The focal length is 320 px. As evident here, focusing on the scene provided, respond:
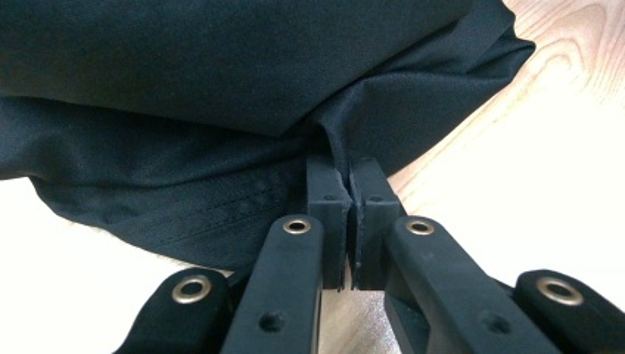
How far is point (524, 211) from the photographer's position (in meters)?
0.115

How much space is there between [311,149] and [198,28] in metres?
0.049

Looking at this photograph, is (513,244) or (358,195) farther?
(513,244)

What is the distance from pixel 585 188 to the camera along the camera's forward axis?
0.390ft

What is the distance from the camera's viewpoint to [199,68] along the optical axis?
79 millimetres

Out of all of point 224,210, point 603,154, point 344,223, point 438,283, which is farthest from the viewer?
point 603,154

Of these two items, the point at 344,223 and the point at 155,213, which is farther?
the point at 155,213

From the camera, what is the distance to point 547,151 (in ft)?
0.418

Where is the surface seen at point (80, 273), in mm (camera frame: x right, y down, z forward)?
(-79, 33, 108)

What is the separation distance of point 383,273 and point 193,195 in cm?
6.2

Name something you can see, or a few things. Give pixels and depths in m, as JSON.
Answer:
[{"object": "black cloth", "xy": [221, 111], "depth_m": 0.091}]

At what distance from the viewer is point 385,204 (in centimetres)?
7.5

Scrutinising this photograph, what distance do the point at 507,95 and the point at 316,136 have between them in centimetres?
8.5

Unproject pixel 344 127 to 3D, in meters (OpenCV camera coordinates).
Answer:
(0.009, -0.015, 0.095)

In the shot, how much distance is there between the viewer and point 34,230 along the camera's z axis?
10.5 centimetres

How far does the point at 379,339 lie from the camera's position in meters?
0.096

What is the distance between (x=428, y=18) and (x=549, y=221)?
0.269 ft

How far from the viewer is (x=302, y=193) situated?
0.340 ft
